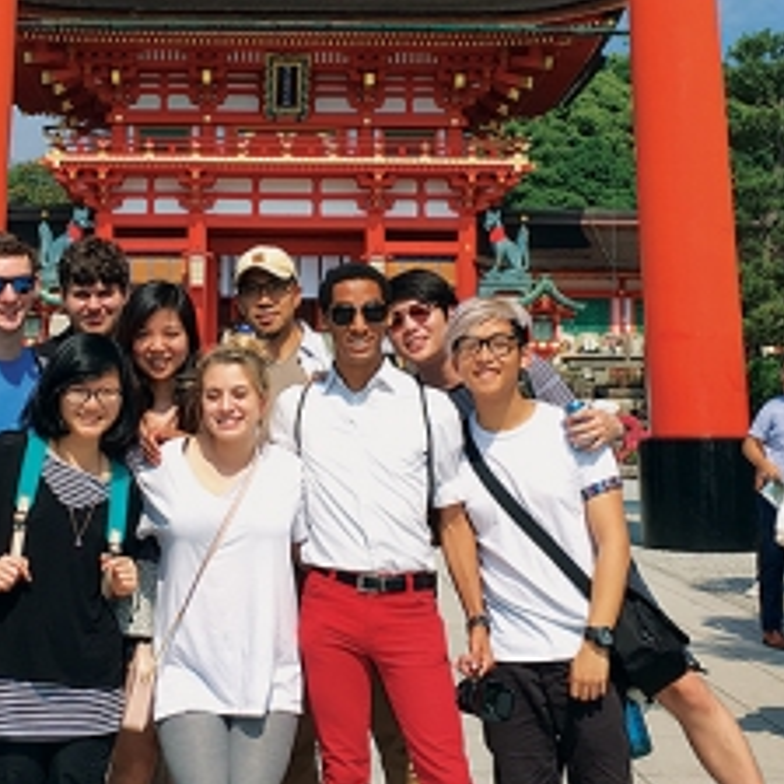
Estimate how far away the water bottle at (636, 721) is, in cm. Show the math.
Edges: (630, 691), (642, 758)
True span ≈ 17.3 cm
Span in the image = √((642 - 630)² + (758 - 691)²) = 68 px
Focal length ≈ 1090 px
Distance = focal length · true span / span in the image = 1090 · 17.3 / 68 = 277.3 cm
